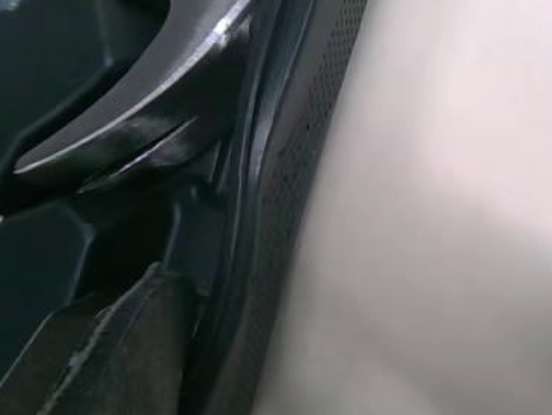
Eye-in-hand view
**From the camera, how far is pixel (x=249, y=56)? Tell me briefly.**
Roughly 0.094 m.

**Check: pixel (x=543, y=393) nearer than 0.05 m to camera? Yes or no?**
No

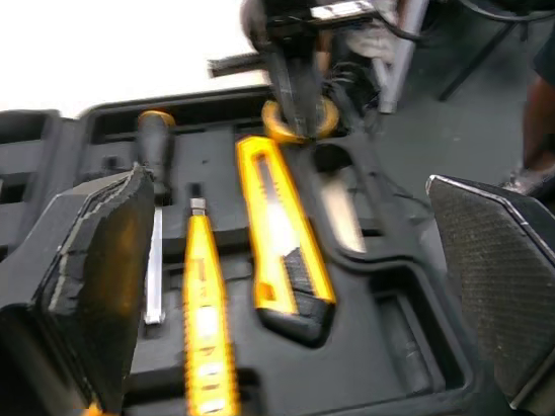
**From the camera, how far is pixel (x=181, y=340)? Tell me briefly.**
Roughly 0.187 m.

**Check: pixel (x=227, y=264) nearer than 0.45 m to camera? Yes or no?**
Yes

